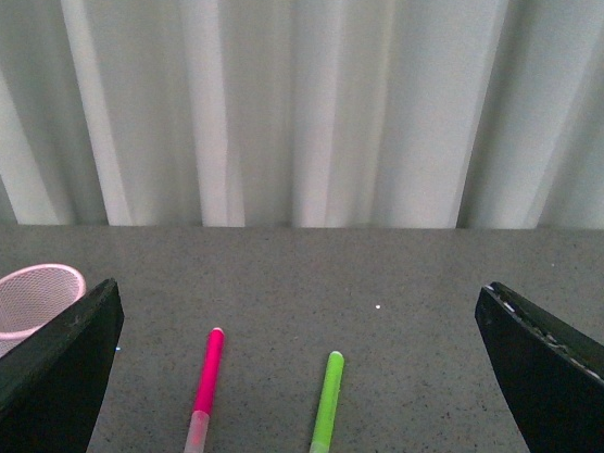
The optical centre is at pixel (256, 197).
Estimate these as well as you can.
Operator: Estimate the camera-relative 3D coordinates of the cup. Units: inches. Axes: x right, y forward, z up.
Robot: (-8.6, 16.6, -3.8)
